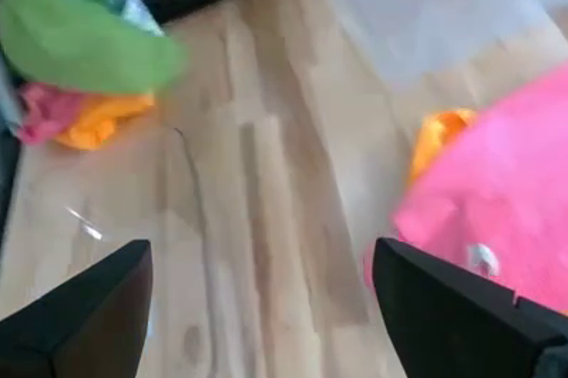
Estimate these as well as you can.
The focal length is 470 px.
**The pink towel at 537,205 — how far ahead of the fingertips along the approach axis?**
About 18.7 cm.

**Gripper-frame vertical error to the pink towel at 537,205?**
6.8 cm down.

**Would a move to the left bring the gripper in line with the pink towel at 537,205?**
no

